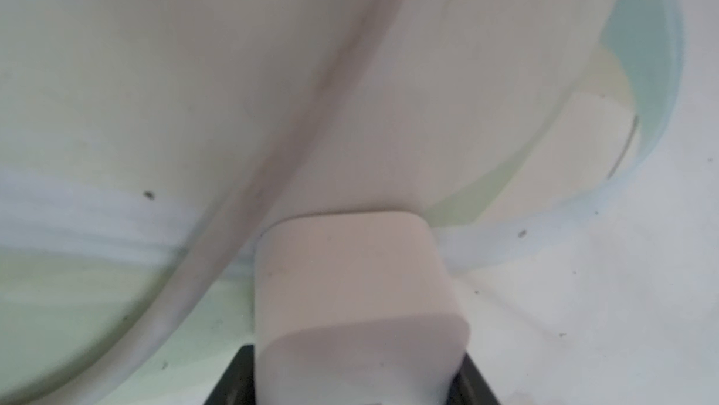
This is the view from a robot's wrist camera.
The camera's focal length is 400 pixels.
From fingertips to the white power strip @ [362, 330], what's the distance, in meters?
0.034

